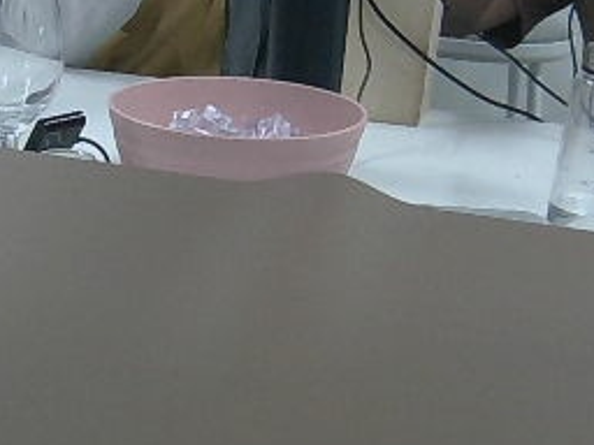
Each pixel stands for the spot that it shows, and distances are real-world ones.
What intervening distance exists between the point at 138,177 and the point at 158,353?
0.735ft

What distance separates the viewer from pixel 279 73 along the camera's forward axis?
100.8 centimetres

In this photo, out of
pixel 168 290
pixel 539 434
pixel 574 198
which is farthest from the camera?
pixel 574 198

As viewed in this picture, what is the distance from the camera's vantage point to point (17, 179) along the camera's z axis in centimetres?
59.8

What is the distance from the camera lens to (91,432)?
13.89 inches

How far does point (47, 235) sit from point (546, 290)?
236 mm

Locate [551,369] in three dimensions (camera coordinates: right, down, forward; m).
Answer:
(0.098, 0.058, 0.431)

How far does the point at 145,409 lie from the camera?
371mm

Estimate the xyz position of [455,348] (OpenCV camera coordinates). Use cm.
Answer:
(6.3, 5.1, 44.1)

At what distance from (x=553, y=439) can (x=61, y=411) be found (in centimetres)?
17.0

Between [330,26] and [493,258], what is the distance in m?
0.485

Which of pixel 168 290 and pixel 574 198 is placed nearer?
pixel 168 290

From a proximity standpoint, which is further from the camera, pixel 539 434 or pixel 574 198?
pixel 574 198

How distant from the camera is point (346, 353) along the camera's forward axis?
0.427 m

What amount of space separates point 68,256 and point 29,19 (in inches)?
11.48

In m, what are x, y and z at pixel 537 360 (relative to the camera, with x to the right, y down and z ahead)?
(0.093, 0.055, 0.436)

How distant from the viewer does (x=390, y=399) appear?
39.4 centimetres

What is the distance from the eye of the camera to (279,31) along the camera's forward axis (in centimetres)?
99.1

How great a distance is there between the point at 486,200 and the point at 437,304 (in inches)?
19.99

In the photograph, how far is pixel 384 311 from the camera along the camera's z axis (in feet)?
1.531

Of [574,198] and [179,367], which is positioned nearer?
[179,367]

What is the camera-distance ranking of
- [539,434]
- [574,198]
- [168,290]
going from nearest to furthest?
[539,434] < [168,290] < [574,198]

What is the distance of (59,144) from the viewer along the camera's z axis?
915mm
